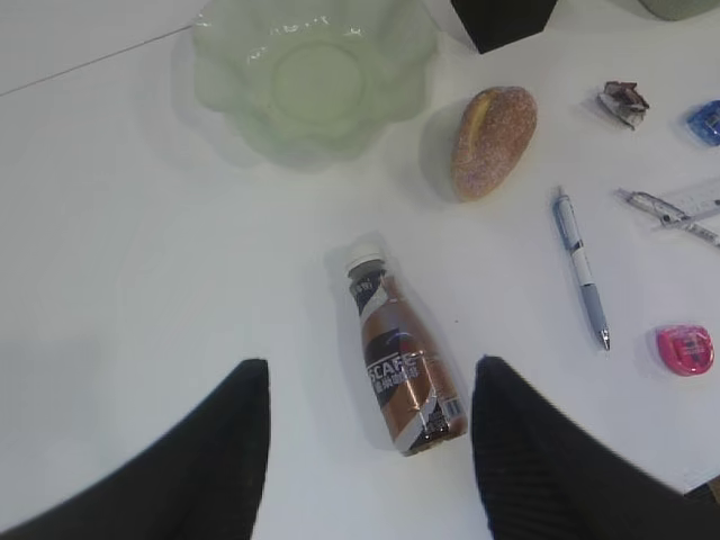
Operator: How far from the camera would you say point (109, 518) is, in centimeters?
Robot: Point (109, 518) appears at a camera distance of 6.4 cm.
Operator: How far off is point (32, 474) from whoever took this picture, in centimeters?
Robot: The range from the camera to point (32, 474) is 43.7 cm.
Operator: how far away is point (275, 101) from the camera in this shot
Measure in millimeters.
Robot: In camera coordinates, point (275, 101) has a depth of 535 mm.
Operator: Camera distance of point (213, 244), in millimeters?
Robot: Measured from the camera, point (213, 244) is 493 mm away.
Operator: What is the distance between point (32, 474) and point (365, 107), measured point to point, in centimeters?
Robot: Between point (32, 474) and point (365, 107), the distance is 41.9 cm.
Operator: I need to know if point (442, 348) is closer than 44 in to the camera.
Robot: Yes.
